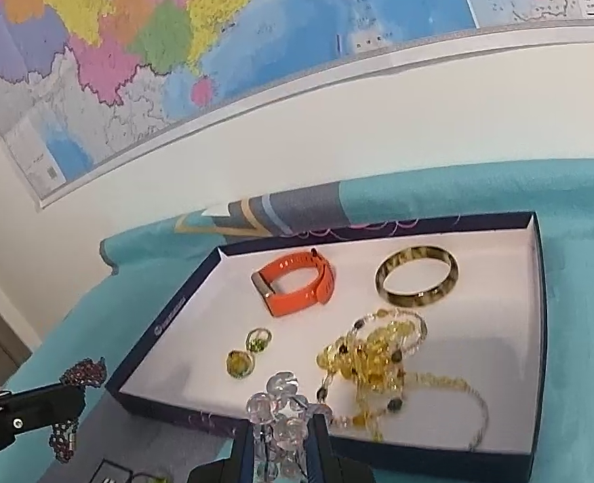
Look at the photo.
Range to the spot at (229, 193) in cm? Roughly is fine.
49 cm
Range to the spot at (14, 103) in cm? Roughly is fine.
56 cm
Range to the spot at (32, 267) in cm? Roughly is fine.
92 cm
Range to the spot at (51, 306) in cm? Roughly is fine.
102 cm
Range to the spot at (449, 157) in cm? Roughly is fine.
34 cm
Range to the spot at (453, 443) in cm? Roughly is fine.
18 cm
